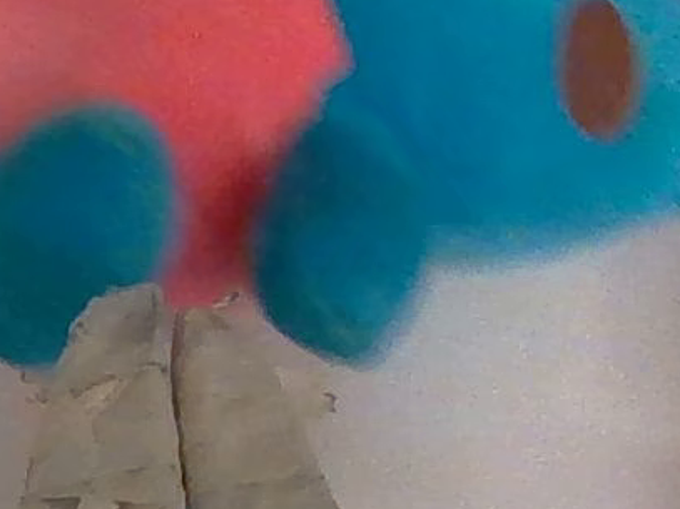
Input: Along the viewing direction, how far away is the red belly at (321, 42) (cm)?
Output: 17.7
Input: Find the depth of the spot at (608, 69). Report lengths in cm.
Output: 19.1
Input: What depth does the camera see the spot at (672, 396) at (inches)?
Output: 10.3
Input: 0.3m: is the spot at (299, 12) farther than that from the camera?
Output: No.
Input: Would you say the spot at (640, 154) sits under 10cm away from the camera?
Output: No.
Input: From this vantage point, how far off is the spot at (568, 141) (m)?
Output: 0.191
